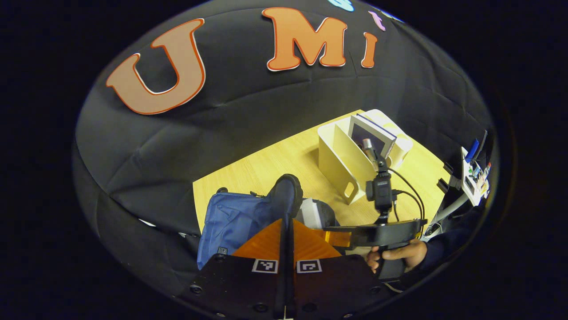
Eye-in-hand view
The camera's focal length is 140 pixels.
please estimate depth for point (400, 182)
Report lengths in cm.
46.7 centimetres
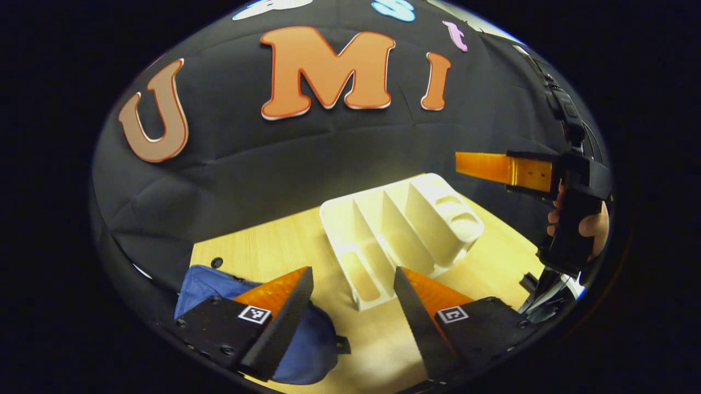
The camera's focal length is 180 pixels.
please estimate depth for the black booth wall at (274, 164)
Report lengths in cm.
48.3 centimetres
